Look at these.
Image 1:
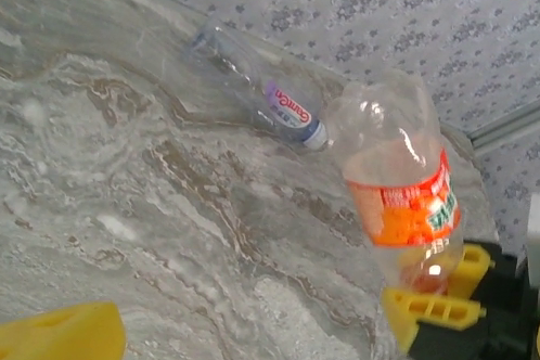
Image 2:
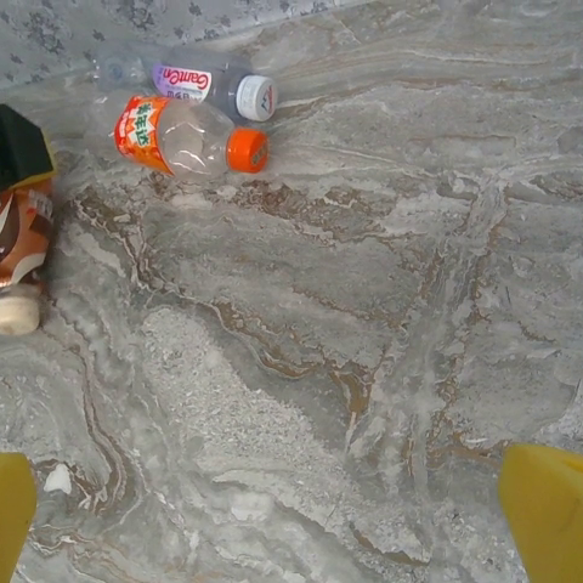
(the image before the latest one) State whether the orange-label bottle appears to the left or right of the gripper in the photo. Right
